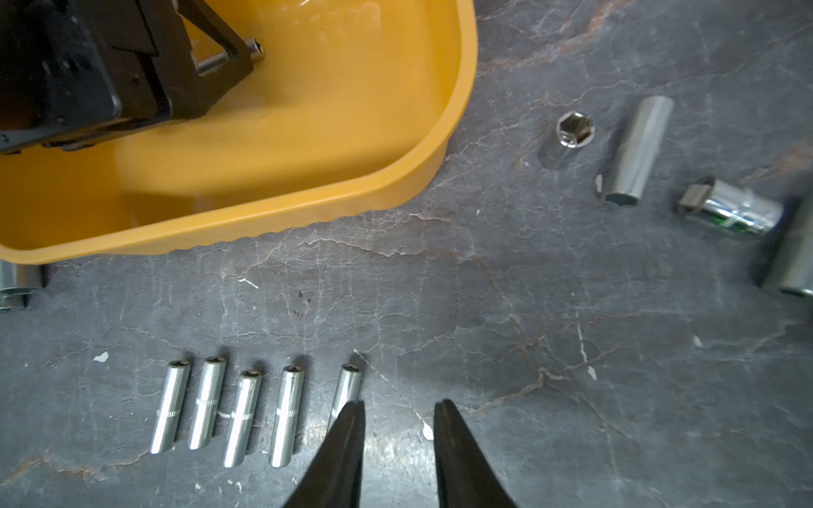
TCP to the silver socket seen at (167, 413) along tool axis (cm) ... 4.7
the silver socket seen at (167, 413) sideways distance from gripper (cm) ... left 13.7
the yellow tray seen at (323, 140) separation from fingertips (cm) ... 14.8
